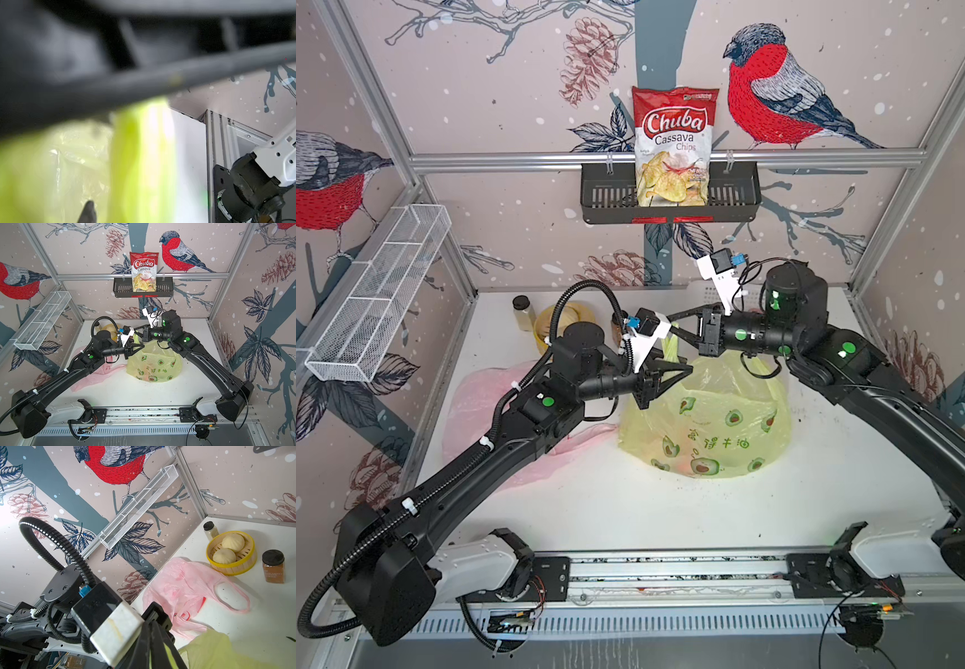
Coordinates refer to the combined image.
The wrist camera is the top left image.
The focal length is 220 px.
(1) What's the distance from my viewpoint to the surface at column 244, row 220?
Solution: 0.50 m
(2) Work out how far the surface at column 186, row 188 is from the camera's viewpoint.
Solution: 0.53 m
(3) When you look at this picture and think about how far things are from the camera, which would you say is nearer, the surface at column 220, row 149 or the surface at column 245, row 181?
Solution: The surface at column 245, row 181
(4) What depth does the camera see the surface at column 196, row 180 at?
Solution: 0.56 m
(5) distance from camera to the surface at column 251, row 135?
Solution: 0.77 m
